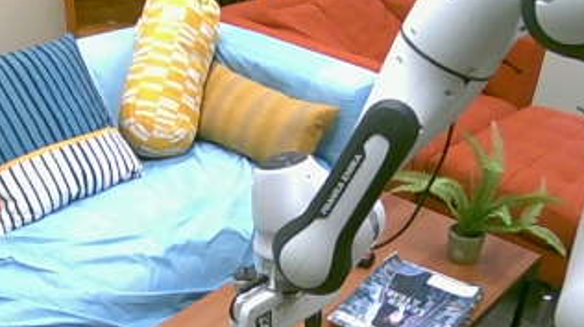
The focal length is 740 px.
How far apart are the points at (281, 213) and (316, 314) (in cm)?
21.9
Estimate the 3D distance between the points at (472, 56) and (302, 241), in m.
0.27
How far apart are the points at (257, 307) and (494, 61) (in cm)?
43.0
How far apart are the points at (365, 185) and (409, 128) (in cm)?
7.7
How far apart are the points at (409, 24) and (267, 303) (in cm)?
40.7
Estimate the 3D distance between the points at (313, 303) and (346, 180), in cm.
31.2
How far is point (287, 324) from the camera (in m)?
1.05
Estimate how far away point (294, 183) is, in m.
0.93
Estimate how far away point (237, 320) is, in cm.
99.4
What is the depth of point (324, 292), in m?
0.87
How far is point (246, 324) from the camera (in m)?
0.98
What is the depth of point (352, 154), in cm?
78.6
